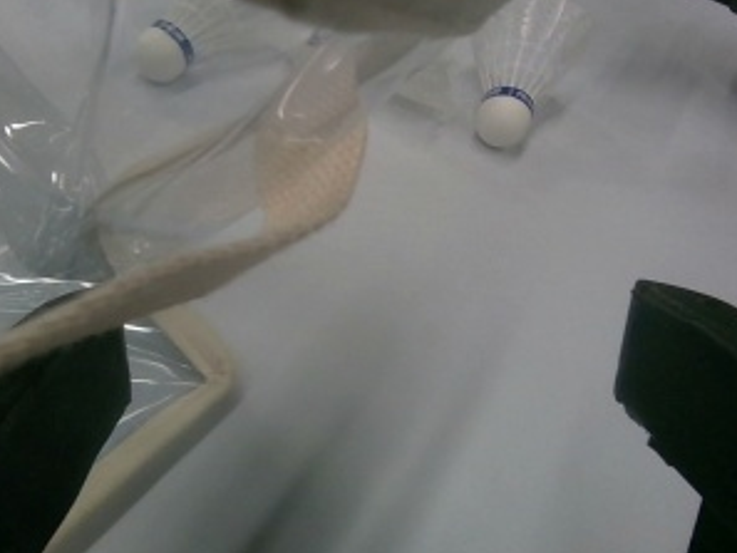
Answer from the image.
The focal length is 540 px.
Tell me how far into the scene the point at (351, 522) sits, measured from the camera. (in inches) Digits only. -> 6.0
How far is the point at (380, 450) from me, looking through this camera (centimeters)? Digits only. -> 16.7
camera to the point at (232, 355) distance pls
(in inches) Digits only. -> 6.9
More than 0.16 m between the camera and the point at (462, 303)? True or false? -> True
